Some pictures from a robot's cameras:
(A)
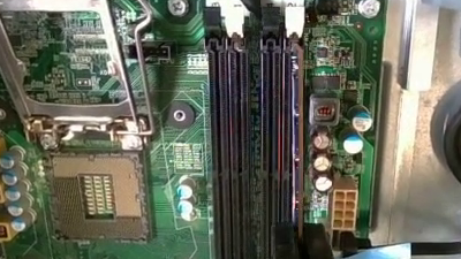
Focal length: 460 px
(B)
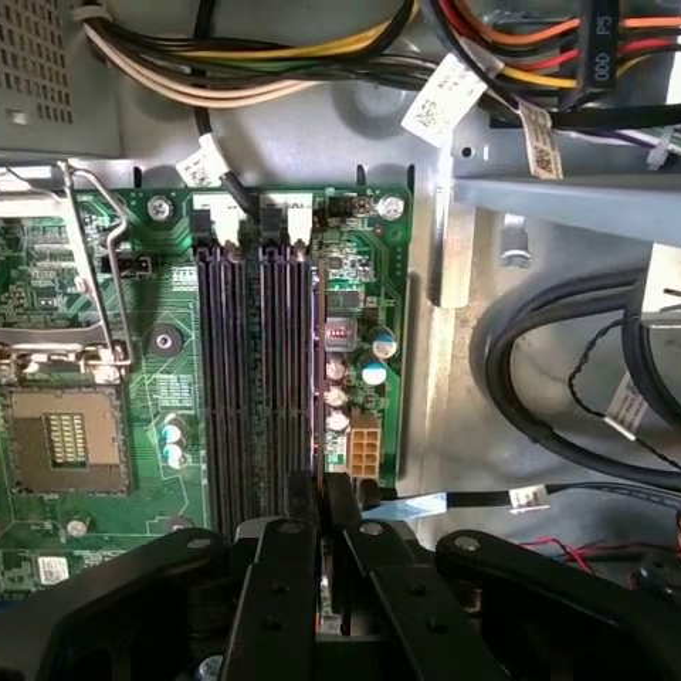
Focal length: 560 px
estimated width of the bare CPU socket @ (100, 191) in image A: 1.6 in
